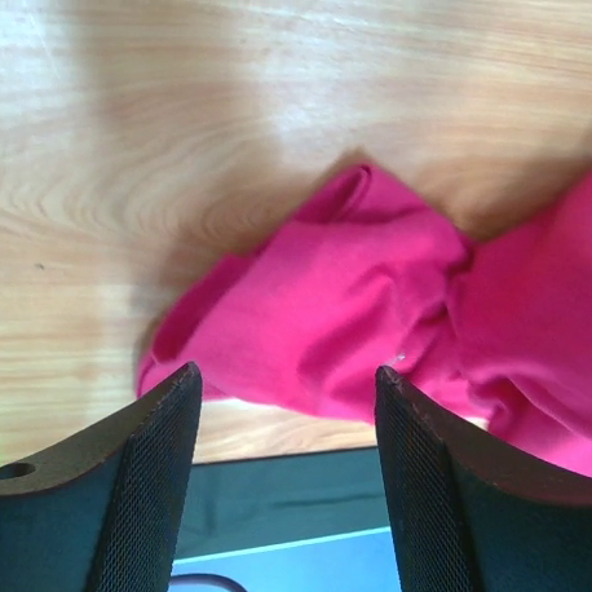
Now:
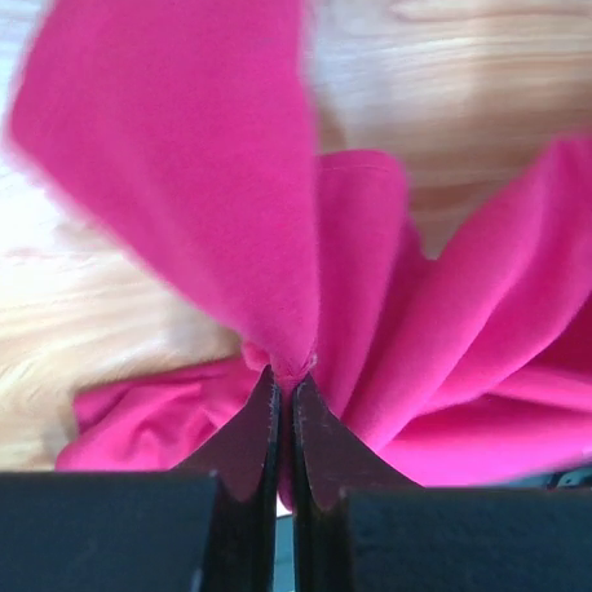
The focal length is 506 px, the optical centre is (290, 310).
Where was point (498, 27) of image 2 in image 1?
out of view
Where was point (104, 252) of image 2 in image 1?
out of view
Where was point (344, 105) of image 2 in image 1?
out of view
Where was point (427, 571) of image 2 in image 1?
on the gripper
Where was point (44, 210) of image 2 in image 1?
out of view
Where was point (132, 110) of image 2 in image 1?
out of view
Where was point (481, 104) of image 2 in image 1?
out of view
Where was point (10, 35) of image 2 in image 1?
out of view
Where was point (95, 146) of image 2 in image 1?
out of view
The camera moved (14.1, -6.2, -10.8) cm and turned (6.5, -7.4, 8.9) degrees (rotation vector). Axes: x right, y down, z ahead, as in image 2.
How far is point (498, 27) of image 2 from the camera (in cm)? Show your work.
Match in image 1: out of view, so can't triangulate
Depth ~ 22.9 cm
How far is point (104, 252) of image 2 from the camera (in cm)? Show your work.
Match in image 1: out of view, so can't triangulate
Depth ~ 24.9 cm
